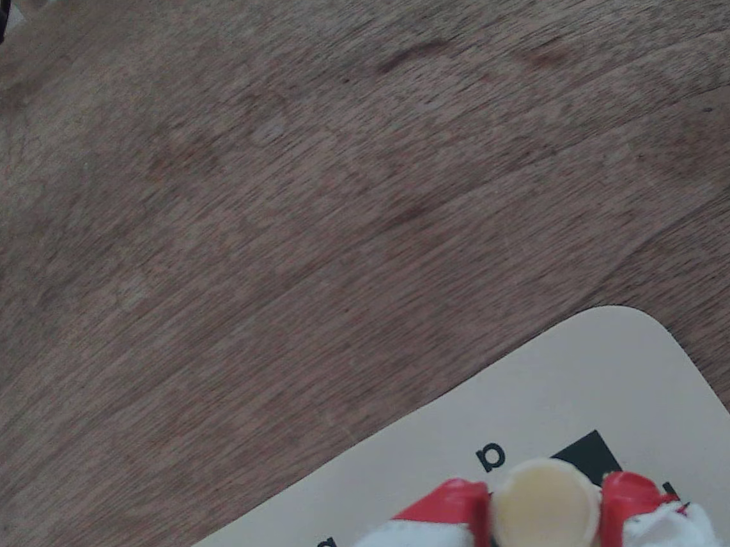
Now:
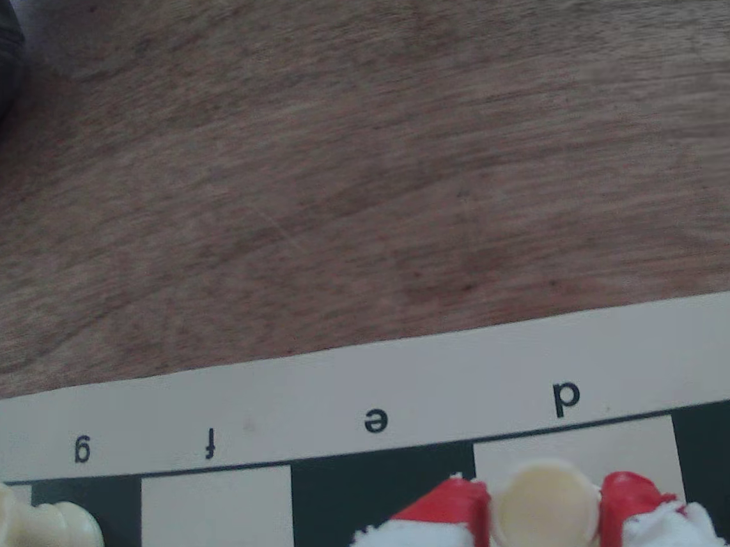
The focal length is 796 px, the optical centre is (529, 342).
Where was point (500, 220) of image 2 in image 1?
[28, 540]
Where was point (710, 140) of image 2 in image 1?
[133, 405]
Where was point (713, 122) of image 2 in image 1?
[134, 382]
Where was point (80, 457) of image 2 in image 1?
out of view
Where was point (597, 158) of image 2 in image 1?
[67, 459]
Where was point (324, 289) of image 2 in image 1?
out of view
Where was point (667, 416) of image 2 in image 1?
out of view
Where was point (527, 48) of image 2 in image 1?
[19, 361]
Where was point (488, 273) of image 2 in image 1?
out of view
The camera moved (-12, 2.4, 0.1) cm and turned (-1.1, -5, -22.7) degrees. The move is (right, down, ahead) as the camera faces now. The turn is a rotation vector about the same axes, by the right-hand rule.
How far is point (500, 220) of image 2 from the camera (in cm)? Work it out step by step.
Match in image 1: (28, 540)
Lens distortion: too large to triangulate
Estimated depth ≈ 16.9 cm
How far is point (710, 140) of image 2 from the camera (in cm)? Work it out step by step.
Match in image 1: (133, 405)
Lens distortion: too large to triangulate
Estimated depth ≈ 17.3 cm
